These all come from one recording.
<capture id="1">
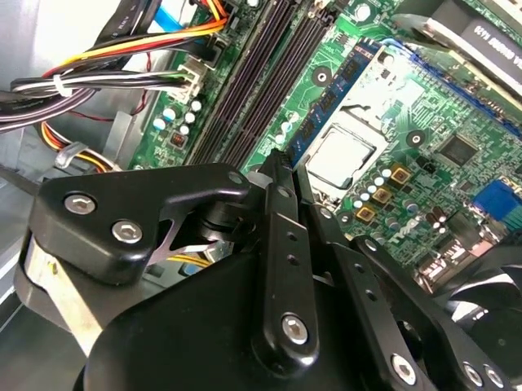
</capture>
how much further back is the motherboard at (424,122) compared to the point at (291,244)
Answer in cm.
11.2 cm
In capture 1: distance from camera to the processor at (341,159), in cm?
21.4 cm
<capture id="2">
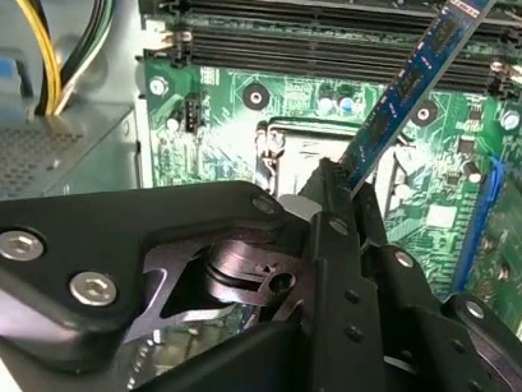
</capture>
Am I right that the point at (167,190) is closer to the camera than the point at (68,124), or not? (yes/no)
yes
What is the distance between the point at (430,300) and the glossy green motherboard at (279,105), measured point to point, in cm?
13.8 cm
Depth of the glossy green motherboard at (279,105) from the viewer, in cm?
23.1 cm
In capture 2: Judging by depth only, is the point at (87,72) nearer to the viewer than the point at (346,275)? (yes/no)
no
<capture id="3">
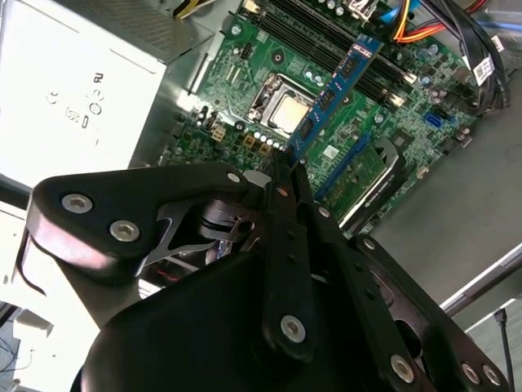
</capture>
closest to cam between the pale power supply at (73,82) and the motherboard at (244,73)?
the pale power supply
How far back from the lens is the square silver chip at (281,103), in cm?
30.6 cm
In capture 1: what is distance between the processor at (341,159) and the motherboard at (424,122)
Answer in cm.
5.6 cm
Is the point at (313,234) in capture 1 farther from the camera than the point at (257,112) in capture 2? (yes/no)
no
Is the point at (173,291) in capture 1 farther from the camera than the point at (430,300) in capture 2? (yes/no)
no
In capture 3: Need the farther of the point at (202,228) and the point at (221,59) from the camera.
the point at (221,59)
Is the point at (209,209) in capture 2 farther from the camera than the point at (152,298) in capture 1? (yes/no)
yes
